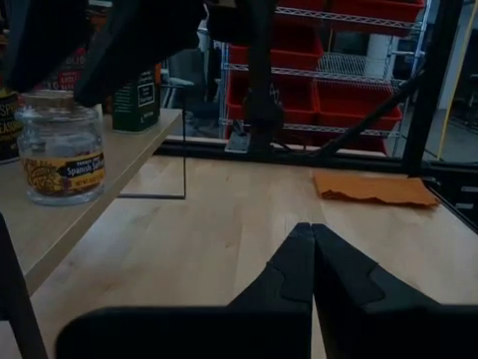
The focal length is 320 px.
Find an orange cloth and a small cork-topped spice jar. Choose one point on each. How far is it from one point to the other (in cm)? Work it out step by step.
Orange cloth: pixel (351, 187), depth ≈ 64.5 cm
Small cork-topped spice jar: pixel (60, 145), depth ≈ 18.2 cm
Offset across the image ≈ 26.4 cm
Depth offset = 64.5 - 18.2 = 46.3 cm
Straight-line distance = √(offset across the image² + depth offset²) = √(26.4² + 46.3²) = 53.3 cm
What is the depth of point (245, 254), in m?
0.418
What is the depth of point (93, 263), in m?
0.372
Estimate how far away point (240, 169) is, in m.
0.716
